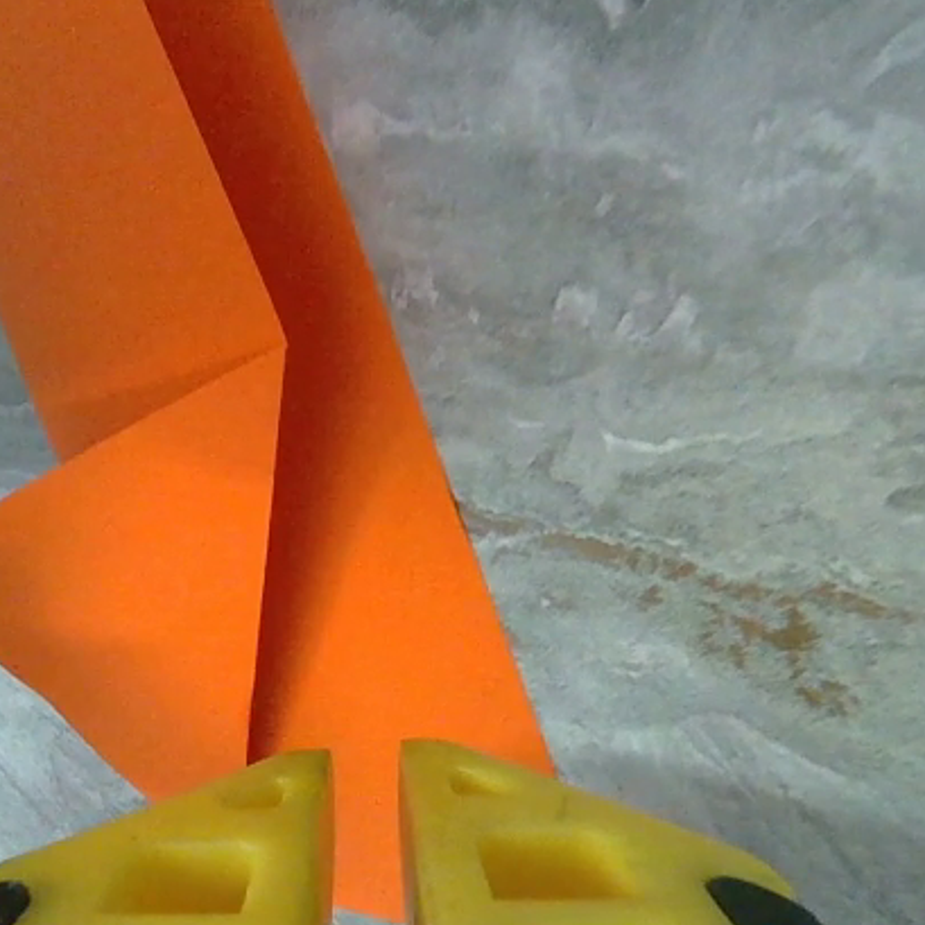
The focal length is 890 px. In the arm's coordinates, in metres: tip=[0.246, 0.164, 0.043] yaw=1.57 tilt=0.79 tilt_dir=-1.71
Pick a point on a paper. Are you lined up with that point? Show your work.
Paper: at (381, 566)
Where the gripper would land if lowered straight down: (533, 670)
Offset right in the picture ≈ -0.025 m
Offset up in the picture ≈ 0.007 m
Picture right, in the arm's axes = (cos(yaw), sin(yaw)) = (cos(1.57), sin(1.57)) = (0.001, 1.000)
Picture up, in the arm's axes = (-sin(yaw), cos(yaw)) = (-1.000, 0.001)
Move = offset right × picture right + offset up × picture up = -0.025 × (0.001, 1.000) + 0.007 × (-1.000, 0.001) = (-0.007, -0.025) m
Goal = tip + move = (0.246, 0.164) + (-0.007, -0.025) = (0.239, 0.139) m
Length of the move = √((-0.007)² + (-0.025)²) = 0.026 m
Lined up (within 0.02 m)? 0.026 ≥ 0.02, so no
